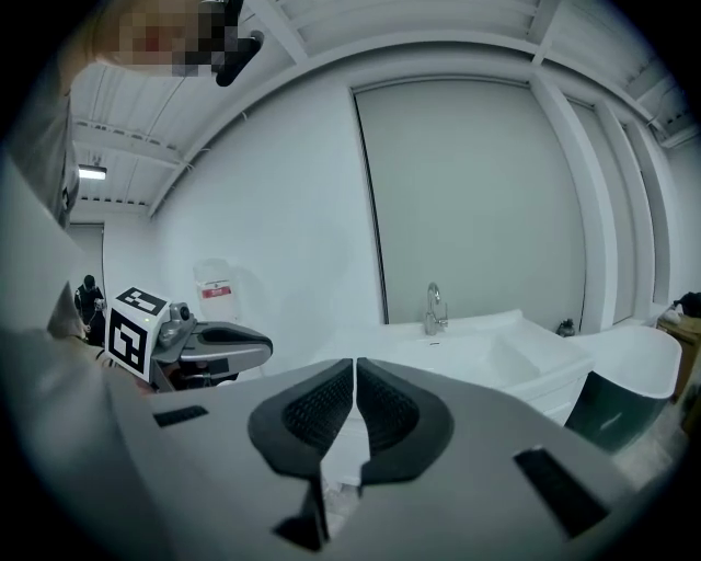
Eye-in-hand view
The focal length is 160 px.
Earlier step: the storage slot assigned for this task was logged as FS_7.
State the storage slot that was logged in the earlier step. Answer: The logged storage slot was FS_7.
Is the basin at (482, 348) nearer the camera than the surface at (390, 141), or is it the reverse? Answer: basin at (482, 348)
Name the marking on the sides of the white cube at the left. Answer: Black-and-white square fiducial-style markers
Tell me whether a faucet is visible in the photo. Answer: Yes, a faucet is visible.
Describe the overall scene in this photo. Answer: A wide, fisheye view shows a pale room with white walls, a ribbed ceiling and large greyish panels. A gripper with dark, textured fingertips fills the foreground, and another grey device with a marker cube is on the left. Beyond them are a white sink with a metal faucet, a tub with a dark green outside, and a person in dark clothing in the far left background.
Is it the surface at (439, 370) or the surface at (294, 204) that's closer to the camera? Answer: surface at (439, 370)
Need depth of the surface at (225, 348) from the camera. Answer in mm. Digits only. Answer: 147
